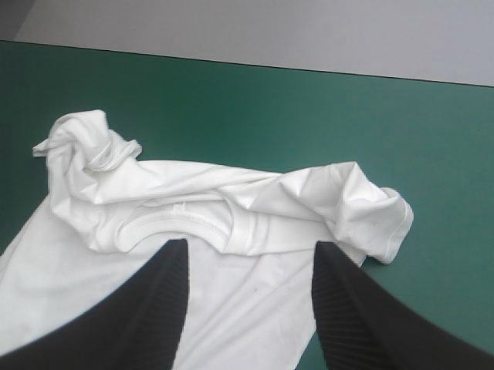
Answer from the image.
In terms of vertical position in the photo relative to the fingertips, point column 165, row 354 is further down.
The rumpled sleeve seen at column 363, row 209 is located 26.3 cm from the end effector's fingertips.
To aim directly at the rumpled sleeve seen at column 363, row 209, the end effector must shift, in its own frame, down.
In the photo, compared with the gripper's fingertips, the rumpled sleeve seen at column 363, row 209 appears higher.
